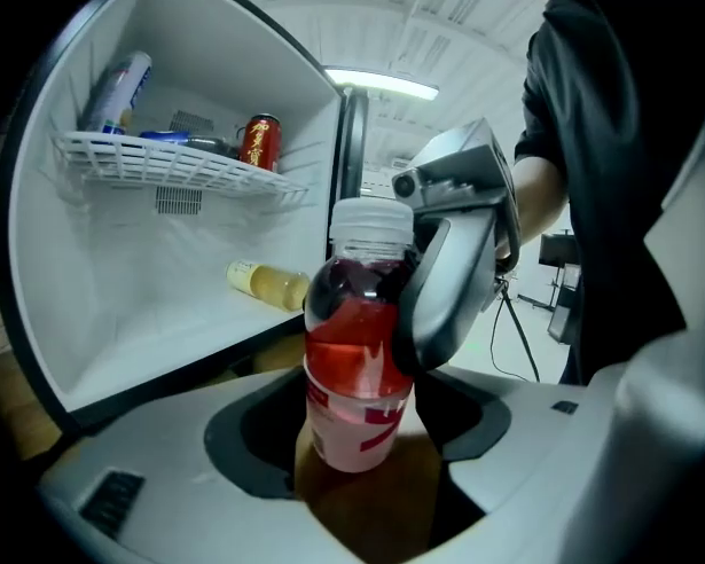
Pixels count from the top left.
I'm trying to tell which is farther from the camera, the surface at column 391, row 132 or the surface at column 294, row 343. I think the surface at column 391, row 132.
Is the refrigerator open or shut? It is open.
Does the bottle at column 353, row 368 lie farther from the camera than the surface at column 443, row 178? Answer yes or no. no
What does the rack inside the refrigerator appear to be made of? The rack appears to be made of white-coated wire.
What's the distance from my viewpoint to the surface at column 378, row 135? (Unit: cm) That's 258.7 cm.
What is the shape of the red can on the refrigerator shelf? The red can is cylindrical.
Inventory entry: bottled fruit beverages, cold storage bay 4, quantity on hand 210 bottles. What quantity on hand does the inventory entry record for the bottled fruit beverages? The entry records a quantity of 210 bottles.
